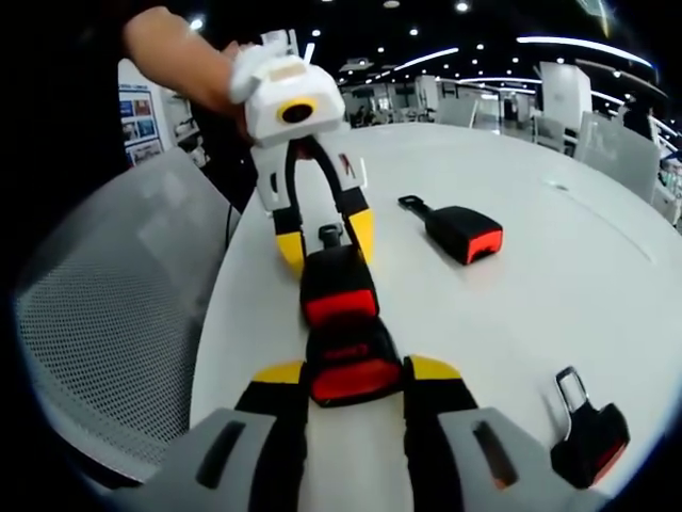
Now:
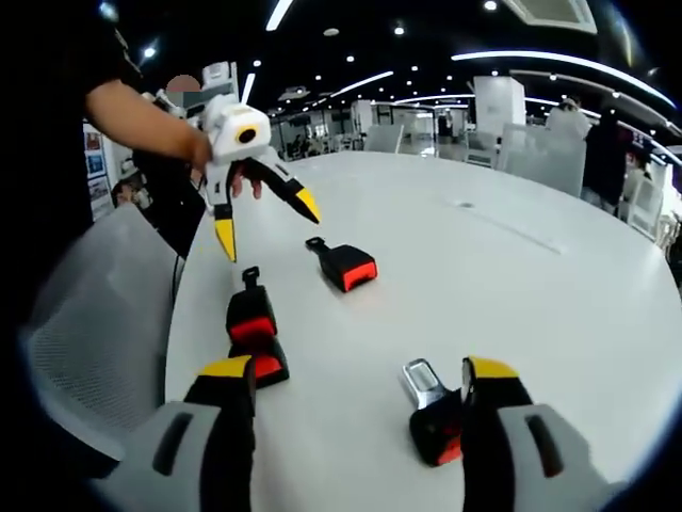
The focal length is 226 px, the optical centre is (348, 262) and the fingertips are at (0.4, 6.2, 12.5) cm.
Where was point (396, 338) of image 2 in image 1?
[536, 336]
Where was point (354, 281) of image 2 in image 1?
[476, 252]
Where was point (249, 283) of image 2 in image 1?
[329, 242]
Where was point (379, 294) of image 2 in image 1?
[505, 274]
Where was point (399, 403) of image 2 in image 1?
[541, 428]
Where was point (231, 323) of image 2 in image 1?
[308, 298]
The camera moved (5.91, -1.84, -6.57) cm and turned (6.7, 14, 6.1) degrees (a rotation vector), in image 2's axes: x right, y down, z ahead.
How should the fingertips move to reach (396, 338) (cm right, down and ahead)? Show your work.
Match in image 1: (536, 336)
Lens distortion: too large to triangulate
Estimated depth ≈ 19.6 cm
Right of the camera ≈ 4.5 cm
Down from the camera ≈ 7.1 cm
From the fingertips = (right, down, depth) - fingertips = (4.5, 7.1, 19.6) - (0.4, 6.2, 12.5) = (4.1, 0.9, 7.1) cm
Between the fingers? no
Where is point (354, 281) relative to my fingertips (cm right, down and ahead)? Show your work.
Match in image 1: (476, 252)
Lens distortion: too large to triangulate
Estimated depth ≈ 25.4 cm
Right of the camera = (x - centre x) * depth / focal length = (354 - 348) * 25.4 / 226 = 0.7 cm
Down from the camera = (y - centre y) * depth / focal length = (281 - 262) * 25.4 / 226 = 2.1 cm
From the fingertips = (right, down, depth) - fingertips = (0.7, 2.1, 25.4) - (0.4, 6.2, 12.5) = (0.3, -4.1, 12.9) cm
Between the fingers? no
